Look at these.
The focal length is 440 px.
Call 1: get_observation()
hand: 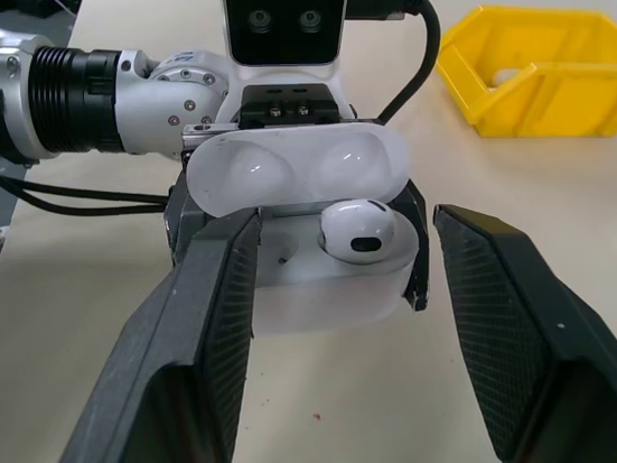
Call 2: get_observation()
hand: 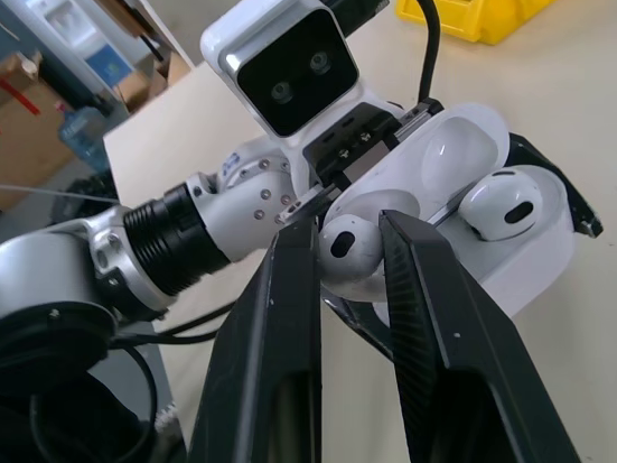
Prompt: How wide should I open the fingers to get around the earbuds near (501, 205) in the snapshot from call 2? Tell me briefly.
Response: 19 millimetres wide.

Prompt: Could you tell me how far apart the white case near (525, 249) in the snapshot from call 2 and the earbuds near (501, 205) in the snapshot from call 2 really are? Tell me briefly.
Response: roughly 14 millimetres

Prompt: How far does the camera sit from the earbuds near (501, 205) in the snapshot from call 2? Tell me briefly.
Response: Roughly 110 millimetres.

